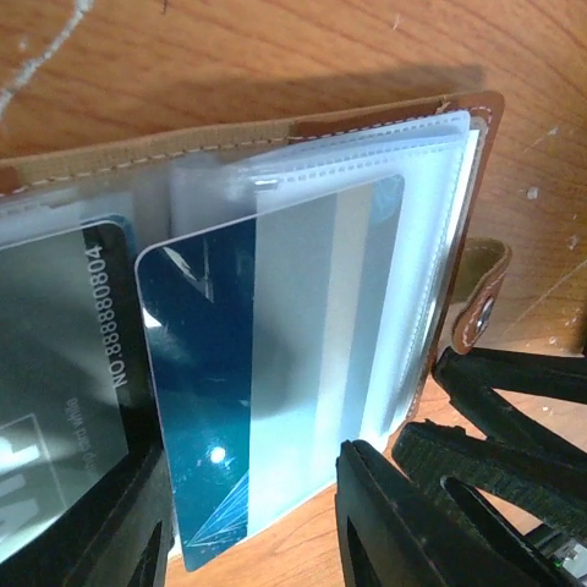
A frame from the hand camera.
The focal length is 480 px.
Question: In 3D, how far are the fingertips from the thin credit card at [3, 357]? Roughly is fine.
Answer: About 5 cm

